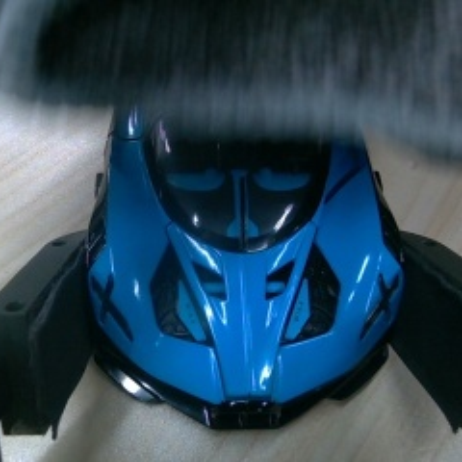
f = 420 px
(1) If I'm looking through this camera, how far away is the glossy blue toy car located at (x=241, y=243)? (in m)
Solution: 0.081 metres
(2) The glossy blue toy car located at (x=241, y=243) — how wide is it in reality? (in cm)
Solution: 6.1 centimetres
